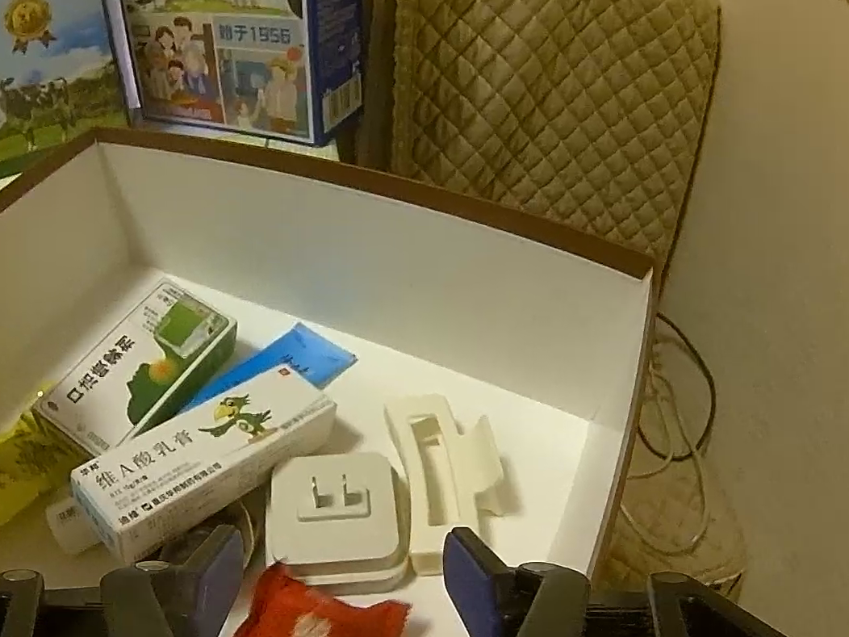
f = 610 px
> If the image were mistakenly rotated a full 360 degrees, which side of centre would the long white box at (x=200, y=463) land on, right or left? Return JSON.
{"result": "left"}
> Of two statements, 'the long white box at (x=200, y=463) is left of the centre' and 'the long white box at (x=200, y=463) is right of the centre', which is true, the first or the second? Return JSON.
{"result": "the first"}
